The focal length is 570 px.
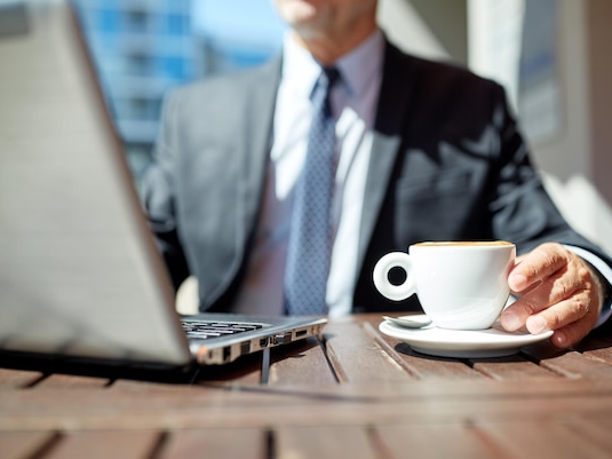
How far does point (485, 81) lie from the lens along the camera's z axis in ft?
4.47

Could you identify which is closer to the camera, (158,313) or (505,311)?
(158,313)

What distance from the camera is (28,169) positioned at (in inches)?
14.1

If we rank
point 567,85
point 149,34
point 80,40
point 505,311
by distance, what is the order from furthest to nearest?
point 149,34 > point 567,85 > point 505,311 > point 80,40

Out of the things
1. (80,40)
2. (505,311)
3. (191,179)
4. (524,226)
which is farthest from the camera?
(191,179)

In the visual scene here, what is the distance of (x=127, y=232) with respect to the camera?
0.35 m

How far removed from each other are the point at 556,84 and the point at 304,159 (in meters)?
1.73

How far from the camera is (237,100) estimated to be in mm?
1372

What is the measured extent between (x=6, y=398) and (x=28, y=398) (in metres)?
0.02

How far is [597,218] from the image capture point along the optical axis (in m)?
2.31

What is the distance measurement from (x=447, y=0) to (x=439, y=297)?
253cm

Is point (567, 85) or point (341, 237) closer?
point (341, 237)

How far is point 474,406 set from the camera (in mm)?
369

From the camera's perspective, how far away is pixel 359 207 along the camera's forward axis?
1.28 metres

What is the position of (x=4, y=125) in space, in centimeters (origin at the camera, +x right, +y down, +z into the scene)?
(-18, -6, 35)

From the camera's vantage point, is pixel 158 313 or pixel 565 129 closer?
pixel 158 313

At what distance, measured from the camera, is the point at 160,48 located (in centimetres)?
3025

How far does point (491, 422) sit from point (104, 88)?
0.30 metres

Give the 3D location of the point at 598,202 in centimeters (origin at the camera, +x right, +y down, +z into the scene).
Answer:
(119, -11, 229)

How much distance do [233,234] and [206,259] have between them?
0.28ft

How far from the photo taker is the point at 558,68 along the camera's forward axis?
8.10 ft

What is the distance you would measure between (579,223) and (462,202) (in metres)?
1.44

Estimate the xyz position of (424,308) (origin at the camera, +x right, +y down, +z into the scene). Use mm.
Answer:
(127, 84, 609)
